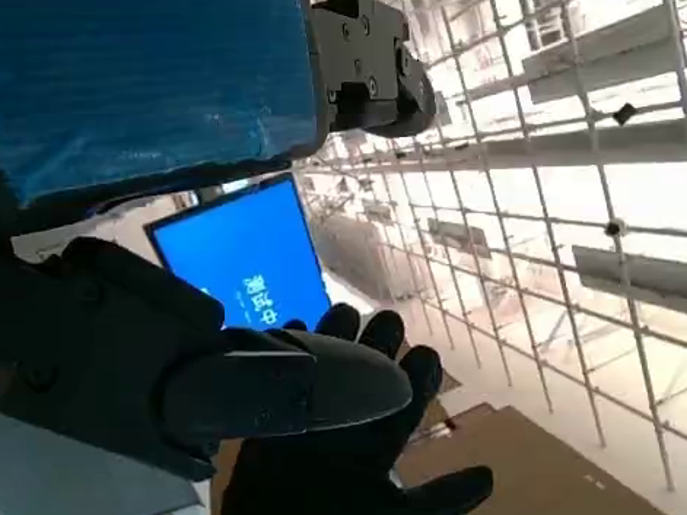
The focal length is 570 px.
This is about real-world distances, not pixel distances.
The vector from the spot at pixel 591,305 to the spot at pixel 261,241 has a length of 3.0 meters.
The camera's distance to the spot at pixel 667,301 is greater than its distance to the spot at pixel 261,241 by 1.8 meters.
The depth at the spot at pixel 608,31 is 2.9 meters.
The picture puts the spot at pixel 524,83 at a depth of 3.6 meters.
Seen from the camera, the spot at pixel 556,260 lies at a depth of 3.9 meters.
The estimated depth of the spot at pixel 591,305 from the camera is 3.8 meters.
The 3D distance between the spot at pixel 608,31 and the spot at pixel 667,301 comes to 1.5 meters.
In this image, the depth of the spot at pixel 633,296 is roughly 3.4 meters.
